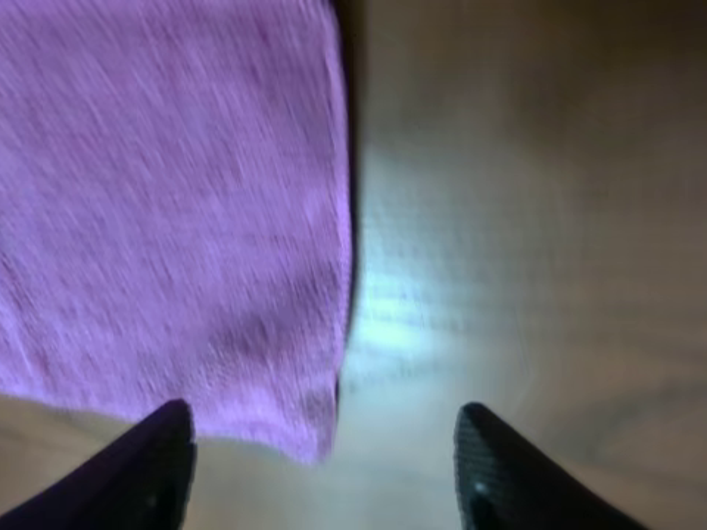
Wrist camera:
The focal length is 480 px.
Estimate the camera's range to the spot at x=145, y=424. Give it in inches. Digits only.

3.0

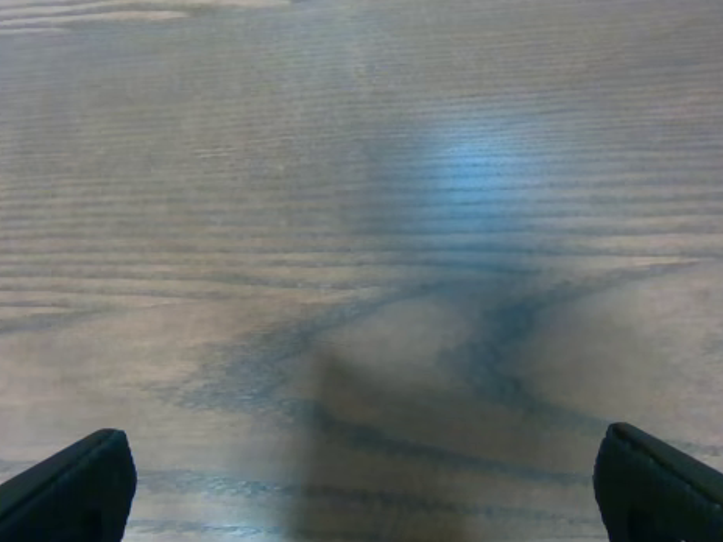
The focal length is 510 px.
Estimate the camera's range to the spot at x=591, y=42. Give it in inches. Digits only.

10.1

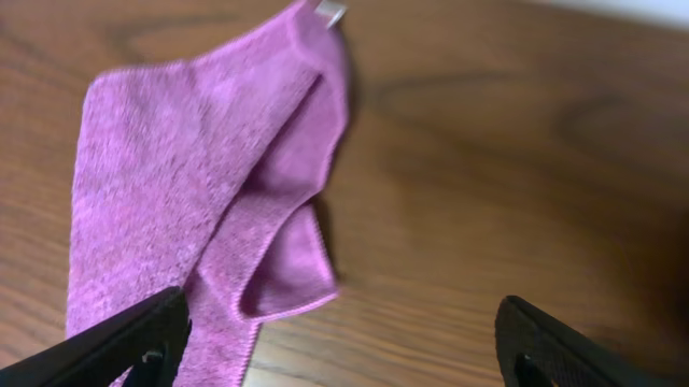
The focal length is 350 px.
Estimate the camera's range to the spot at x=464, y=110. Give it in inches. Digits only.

9.4

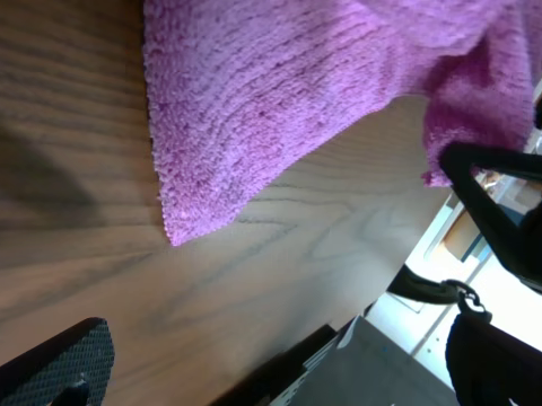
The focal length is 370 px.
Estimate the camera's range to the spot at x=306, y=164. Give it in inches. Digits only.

7.9

